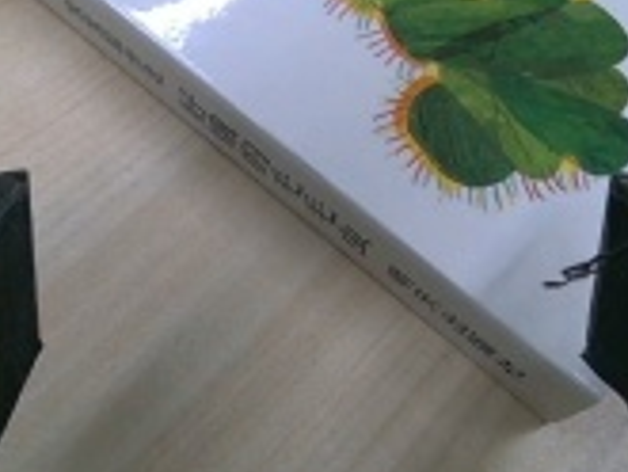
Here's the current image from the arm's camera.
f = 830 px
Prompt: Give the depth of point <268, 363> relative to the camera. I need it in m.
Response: 0.126 m.

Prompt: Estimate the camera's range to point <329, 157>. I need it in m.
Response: 0.122 m.

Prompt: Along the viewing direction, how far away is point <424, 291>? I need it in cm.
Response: 12.5 cm.

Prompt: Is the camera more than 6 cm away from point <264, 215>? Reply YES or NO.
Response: YES.

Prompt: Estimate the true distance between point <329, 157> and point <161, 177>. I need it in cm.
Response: 3.0 cm.

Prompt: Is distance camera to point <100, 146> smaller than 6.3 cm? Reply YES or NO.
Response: NO.

